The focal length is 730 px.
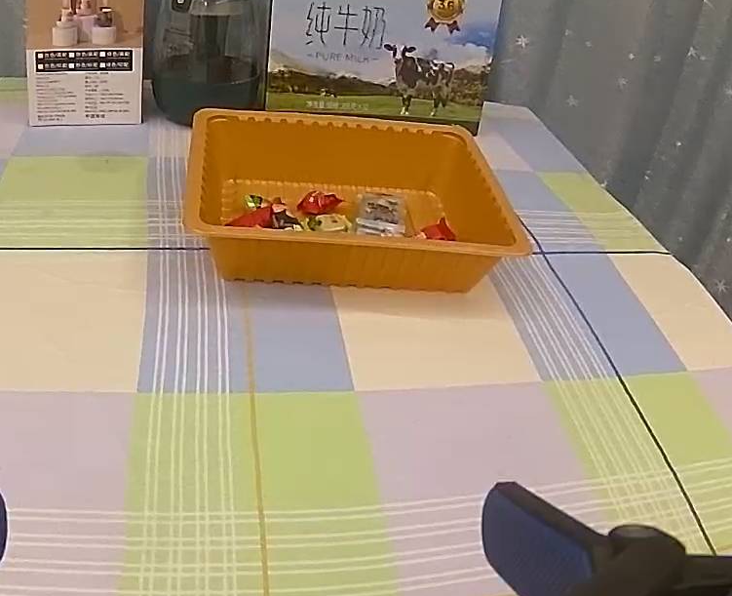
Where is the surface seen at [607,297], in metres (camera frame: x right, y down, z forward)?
(0.226, -0.002, 0.652)

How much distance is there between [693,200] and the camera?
1361mm

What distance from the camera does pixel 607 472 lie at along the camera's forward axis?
47.2 centimetres

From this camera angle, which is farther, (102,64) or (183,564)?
(102,64)

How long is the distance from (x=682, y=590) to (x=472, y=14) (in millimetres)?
821

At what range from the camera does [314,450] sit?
0.447m

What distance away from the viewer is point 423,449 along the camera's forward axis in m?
0.464

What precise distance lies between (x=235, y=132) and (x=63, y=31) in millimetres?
242

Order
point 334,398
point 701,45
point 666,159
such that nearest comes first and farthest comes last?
point 334,398 < point 701,45 < point 666,159

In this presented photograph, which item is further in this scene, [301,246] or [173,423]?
[301,246]

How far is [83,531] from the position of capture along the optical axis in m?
0.364

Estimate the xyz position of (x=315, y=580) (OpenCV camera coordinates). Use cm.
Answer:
(-2.4, 15.1, 36.9)

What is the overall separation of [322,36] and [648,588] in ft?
2.579

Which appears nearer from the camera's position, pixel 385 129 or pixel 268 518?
pixel 268 518

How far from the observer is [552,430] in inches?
19.54

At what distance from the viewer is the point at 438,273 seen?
0.589 metres

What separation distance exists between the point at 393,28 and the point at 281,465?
1.842 ft

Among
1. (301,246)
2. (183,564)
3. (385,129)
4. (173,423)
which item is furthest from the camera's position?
(385,129)

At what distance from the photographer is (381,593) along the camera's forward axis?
0.369 metres

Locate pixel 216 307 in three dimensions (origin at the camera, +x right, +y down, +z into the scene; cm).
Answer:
(-11.3, 0.7, 54.7)

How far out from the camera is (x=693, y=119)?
49.81 inches

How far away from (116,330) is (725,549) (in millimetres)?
457

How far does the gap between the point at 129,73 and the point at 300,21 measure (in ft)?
0.661
